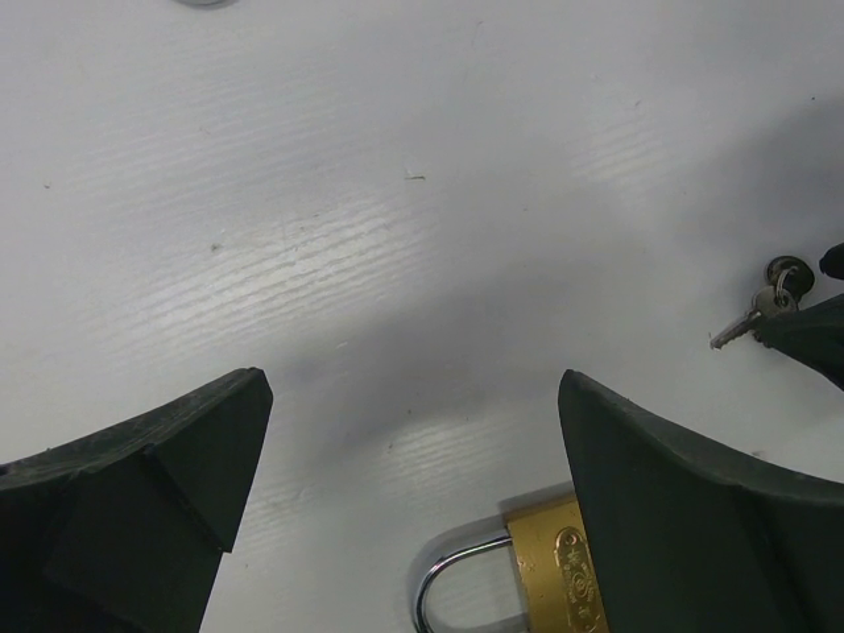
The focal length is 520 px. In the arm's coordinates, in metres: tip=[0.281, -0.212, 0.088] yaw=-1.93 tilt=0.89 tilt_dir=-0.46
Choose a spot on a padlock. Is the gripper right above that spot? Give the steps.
Padlock: pixel (546, 534)
Spot straight below the gripper: (397, 357)
Gap right in the picture: about 0.065 m
Gap up in the picture: about -0.077 m
Picture right, in the arm's axes = (cos(yaw), sin(yaw)) = (cos(-1.93), sin(-1.93)) = (-0.352, -0.936)
Picture up, in the arm's axes = (-sin(yaw), cos(yaw)) = (0.936, -0.352)
Move = gap right * picture right + gap up * picture up = 0.065 * (-0.352, -0.936) + (-0.077) * (0.936, -0.352) = (-0.095, -0.034) m
New position = tip + move = (0.281, -0.212) + (-0.095, -0.034) = (0.186, -0.246) m
Length of the move = sqrt((-0.095)^2 + (-0.034)^2) = 0.101 m
Lined up (within 0.02 m)? 0.101 >= 0.02, so no
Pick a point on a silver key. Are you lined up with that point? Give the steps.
Silver key: pixel (769, 306)
Spot straight below the gripper: (397, 357)
Gap right in the picture: about 0.177 m
Gap up in the picture: about 0.025 m
Picture right, in the arm's axes = (cos(yaw), sin(yaw)) = (cos(-1.93), sin(-1.93)) = (-0.352, -0.936)
Picture up, in the arm's axes = (-sin(yaw), cos(yaw)) = (0.936, -0.352)
Move = gap right * picture right + gap up * picture up = 0.177 * (-0.352, -0.936) + 0.025 * (0.936, -0.352) = (-0.039, -0.174) m
New position = tip + move = (0.281, -0.212) + (-0.039, -0.174) = (0.242, -0.386) m
Length of the move = sqrt((-0.039)^2 + (-0.174)^2) = 0.178 m
Lined up (within 0.02 m)? 0.178 >= 0.02, so no
